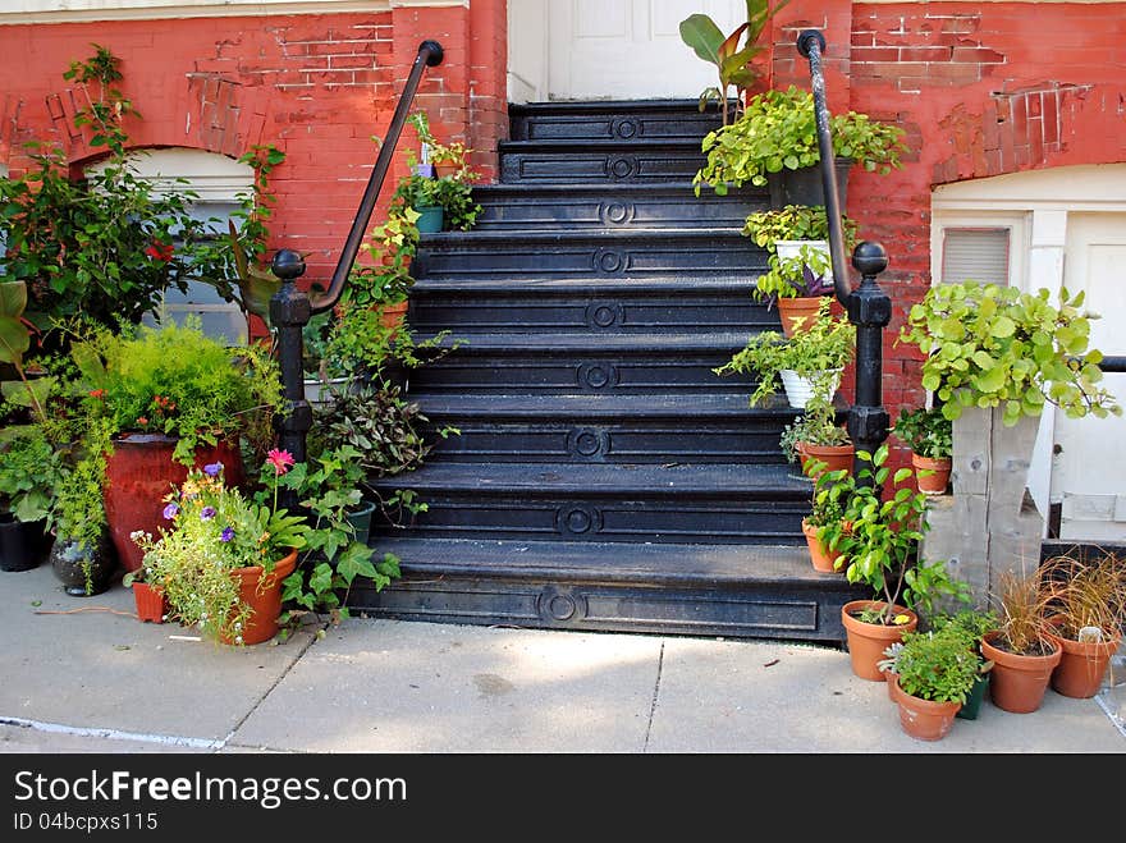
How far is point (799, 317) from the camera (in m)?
4.453
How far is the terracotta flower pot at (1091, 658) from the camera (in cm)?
326.4
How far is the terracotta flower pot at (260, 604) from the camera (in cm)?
361.7
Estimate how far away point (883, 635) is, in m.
3.379
